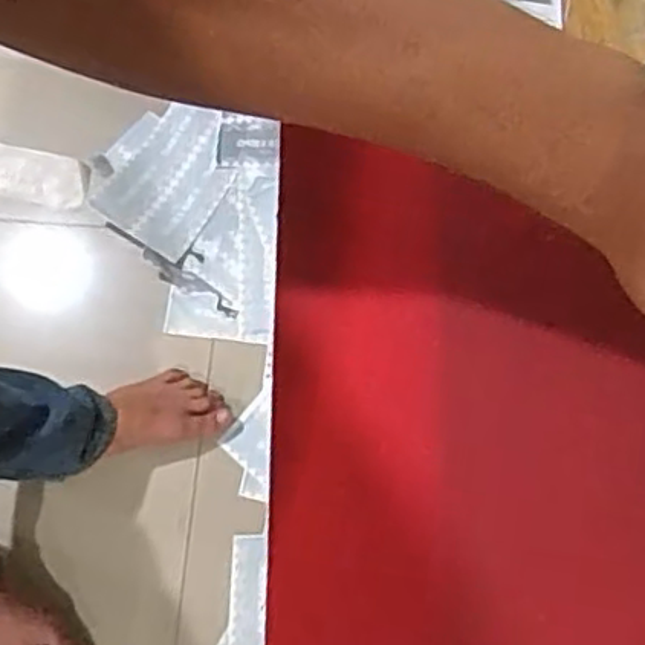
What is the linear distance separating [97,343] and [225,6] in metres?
1.012

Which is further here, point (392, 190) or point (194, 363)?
point (194, 363)

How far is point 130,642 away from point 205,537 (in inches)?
5.85

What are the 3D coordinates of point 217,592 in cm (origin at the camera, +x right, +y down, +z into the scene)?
(-12.7, 33.1, 109.8)

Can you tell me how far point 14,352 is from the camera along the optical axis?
1223 millimetres

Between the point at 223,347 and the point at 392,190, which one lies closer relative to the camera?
the point at 392,190

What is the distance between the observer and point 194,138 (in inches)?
49.00

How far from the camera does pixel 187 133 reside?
124.6cm

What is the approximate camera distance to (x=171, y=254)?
120.2cm

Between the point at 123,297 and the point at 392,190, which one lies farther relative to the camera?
the point at 123,297

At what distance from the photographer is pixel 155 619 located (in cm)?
110.0

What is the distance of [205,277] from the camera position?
1195 mm

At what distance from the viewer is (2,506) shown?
1.097 metres

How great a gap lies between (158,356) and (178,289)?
95 millimetres

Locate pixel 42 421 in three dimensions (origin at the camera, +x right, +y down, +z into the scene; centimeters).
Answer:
(-32.0, 11.1, 102.7)

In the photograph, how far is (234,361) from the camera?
1174 millimetres

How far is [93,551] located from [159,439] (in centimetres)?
16.8

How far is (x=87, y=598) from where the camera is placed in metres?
1.112

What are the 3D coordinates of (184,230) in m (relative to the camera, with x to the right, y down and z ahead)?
(-0.191, -0.131, 1.211)

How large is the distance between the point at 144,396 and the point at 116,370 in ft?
0.278

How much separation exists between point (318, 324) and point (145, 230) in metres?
0.939
